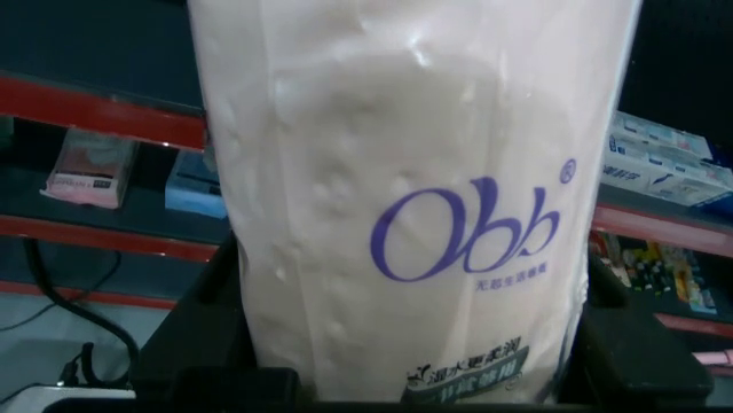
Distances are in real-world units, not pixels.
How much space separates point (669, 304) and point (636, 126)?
27.40 inches

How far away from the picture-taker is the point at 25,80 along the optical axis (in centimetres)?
34.5

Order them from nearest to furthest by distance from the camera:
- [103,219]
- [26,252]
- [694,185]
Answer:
[694,185]
[103,219]
[26,252]

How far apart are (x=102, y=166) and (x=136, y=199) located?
8.0cm

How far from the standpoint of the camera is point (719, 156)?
0.489 meters

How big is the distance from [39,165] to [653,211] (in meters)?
1.005

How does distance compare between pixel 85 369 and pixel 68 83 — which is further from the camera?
pixel 85 369

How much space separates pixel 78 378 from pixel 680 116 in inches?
55.89

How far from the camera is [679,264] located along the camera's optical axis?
3.190 ft

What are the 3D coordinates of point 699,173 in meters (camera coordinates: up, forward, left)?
(0.042, 0.459, -0.415)

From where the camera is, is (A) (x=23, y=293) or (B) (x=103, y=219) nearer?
(B) (x=103, y=219)

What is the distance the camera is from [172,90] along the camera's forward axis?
375mm

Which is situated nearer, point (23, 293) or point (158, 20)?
point (158, 20)

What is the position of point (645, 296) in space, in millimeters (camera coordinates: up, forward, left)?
(-217, 916, -696)

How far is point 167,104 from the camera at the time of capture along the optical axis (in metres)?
0.369

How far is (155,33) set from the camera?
0.399 m

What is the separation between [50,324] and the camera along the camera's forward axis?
102.7cm

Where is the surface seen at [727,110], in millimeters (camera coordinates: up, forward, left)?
(135, 515, -506)

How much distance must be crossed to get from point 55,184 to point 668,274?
1.376 meters

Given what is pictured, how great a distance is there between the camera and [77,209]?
68.3 centimetres

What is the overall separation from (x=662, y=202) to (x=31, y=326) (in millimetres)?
1429

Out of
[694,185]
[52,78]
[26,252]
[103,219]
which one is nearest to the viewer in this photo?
[52,78]

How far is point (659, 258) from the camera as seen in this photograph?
0.965 m
